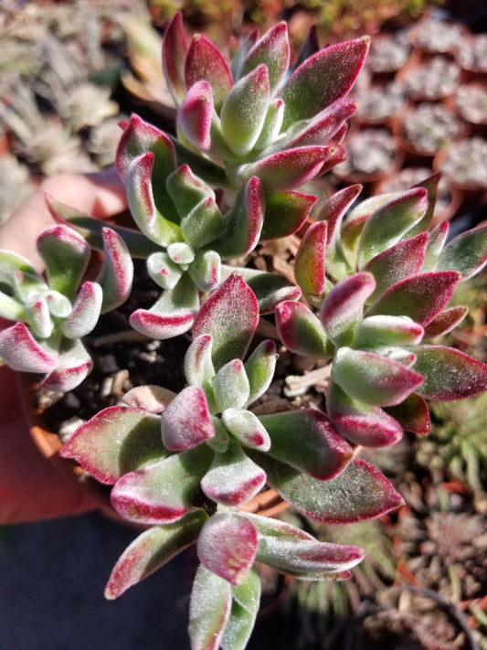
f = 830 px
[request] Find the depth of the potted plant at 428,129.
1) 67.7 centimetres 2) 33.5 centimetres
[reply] 1
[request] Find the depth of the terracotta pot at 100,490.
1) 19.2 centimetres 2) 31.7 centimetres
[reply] 2
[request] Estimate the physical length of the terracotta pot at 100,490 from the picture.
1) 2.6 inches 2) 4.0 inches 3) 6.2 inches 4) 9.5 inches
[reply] 2
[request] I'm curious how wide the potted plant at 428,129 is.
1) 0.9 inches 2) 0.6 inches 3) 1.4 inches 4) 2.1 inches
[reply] 4
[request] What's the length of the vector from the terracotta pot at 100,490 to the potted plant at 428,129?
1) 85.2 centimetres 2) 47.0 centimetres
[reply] 2
